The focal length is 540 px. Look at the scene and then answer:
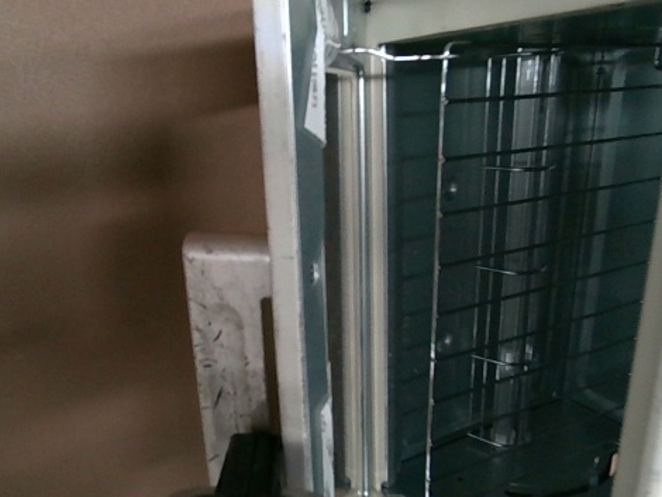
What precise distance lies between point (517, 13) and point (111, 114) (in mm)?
179

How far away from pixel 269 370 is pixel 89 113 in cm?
16.9

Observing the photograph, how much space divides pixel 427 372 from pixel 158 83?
0.23 meters

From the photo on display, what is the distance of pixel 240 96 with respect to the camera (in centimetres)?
28.1

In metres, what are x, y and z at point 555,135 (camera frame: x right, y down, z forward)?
(0.137, -0.069, 0.342)

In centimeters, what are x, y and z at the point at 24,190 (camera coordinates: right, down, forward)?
(-14.0, -2.6, 24.0)

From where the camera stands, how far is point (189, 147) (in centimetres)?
27.4

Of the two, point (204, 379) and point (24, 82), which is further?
point (24, 82)

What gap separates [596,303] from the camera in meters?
0.40

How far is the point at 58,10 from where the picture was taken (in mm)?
232

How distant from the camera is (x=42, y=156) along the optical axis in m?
0.24

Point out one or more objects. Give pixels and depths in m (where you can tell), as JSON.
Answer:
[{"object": "oven door", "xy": [299, 213], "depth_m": 0.125}, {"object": "wire rack", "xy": [517, 213]}, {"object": "bar handle", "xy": [224, 340], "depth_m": 0.145}]

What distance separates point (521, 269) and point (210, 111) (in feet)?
0.72

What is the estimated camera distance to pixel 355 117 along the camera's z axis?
26.6 centimetres

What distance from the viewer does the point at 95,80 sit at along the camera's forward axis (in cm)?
24.5

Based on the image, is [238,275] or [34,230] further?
[34,230]

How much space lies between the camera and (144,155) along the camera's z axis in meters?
0.26

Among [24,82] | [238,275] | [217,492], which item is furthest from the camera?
[24,82]
